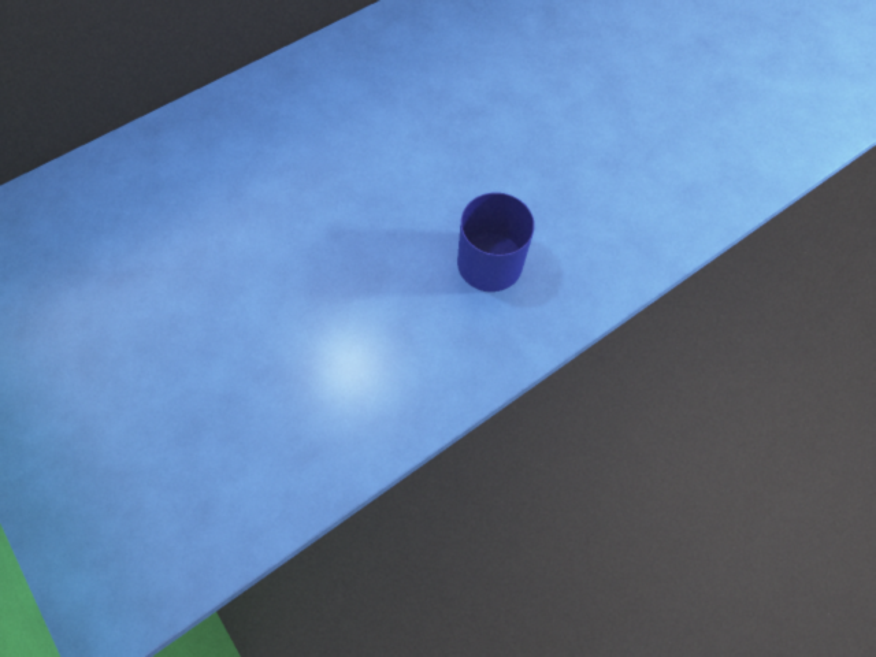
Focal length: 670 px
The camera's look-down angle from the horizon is 67°.
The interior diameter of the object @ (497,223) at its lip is 90 millimetres.
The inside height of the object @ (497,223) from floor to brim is 95 millimetres.
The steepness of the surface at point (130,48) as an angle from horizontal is 90°.
